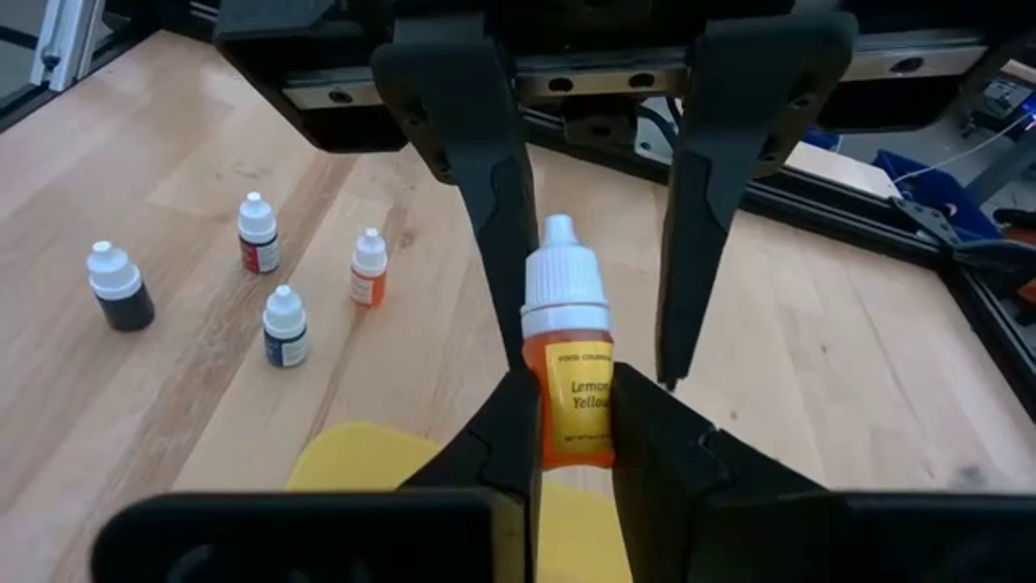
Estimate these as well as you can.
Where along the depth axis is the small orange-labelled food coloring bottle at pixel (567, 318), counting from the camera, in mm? 100
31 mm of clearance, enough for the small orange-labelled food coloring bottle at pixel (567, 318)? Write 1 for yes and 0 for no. 1
